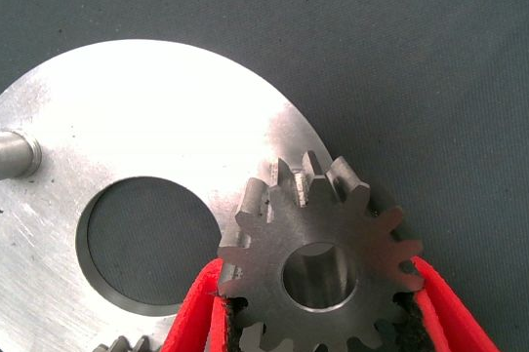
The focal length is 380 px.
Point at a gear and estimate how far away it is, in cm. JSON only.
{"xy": [345, 262], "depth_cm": 8.0}
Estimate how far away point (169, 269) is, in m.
0.133
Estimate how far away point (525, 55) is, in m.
0.124
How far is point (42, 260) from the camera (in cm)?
12.7
